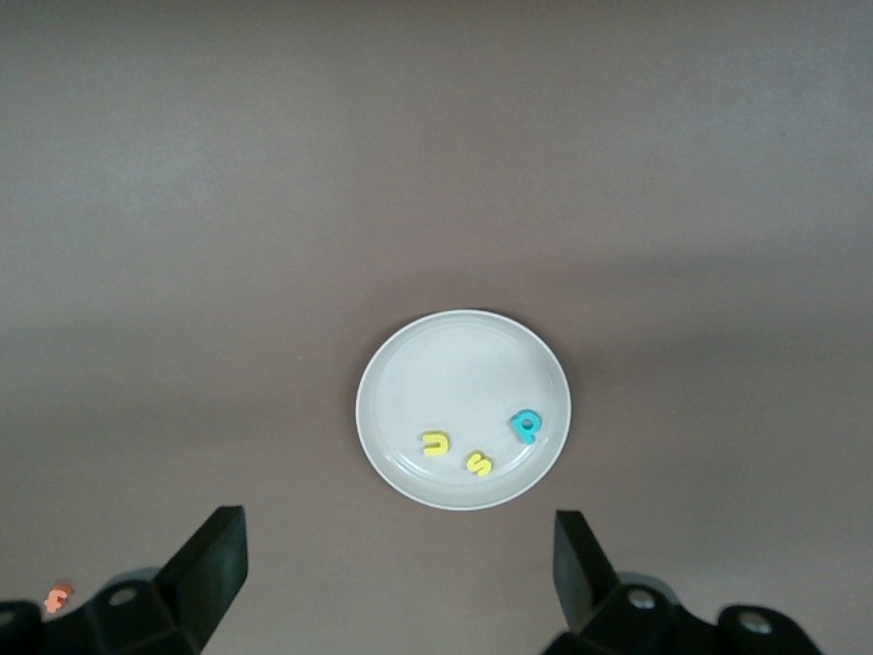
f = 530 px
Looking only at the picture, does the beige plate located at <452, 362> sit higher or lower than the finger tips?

higher

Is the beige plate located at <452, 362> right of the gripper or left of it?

right

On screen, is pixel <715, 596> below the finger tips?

yes

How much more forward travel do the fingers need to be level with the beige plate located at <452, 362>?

33.2 cm

